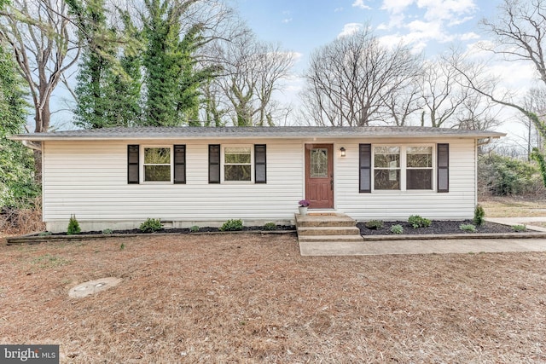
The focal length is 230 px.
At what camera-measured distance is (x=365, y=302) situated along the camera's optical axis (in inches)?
109

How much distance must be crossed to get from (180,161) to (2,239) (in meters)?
5.48

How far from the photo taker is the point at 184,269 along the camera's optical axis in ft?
12.6

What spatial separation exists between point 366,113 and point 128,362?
19.2 m

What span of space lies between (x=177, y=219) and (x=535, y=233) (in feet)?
30.6

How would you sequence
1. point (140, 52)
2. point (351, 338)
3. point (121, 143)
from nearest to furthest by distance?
point (351, 338) < point (121, 143) < point (140, 52)

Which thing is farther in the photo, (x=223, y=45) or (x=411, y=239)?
(x=223, y=45)

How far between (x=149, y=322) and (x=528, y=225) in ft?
31.9

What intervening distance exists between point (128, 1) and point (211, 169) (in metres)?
13.0

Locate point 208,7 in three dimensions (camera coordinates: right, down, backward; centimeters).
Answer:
(-385, -1047, -1388)

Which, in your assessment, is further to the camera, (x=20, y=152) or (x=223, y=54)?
(x=223, y=54)

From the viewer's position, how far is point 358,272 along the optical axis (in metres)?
3.64

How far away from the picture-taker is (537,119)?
43.1 feet

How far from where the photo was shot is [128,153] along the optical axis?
6.89 meters

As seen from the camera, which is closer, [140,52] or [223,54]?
[140,52]

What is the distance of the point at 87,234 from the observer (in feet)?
21.6

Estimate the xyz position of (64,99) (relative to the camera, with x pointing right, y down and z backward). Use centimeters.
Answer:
(-1159, -460, -1289)

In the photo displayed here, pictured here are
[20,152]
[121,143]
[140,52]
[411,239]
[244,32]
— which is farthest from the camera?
[244,32]

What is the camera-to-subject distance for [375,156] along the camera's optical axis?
711 centimetres

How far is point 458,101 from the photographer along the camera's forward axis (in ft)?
60.5

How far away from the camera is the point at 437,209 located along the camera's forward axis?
23.1ft

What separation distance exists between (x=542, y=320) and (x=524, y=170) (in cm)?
1861

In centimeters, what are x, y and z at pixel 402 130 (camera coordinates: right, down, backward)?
(409, -162, -734)
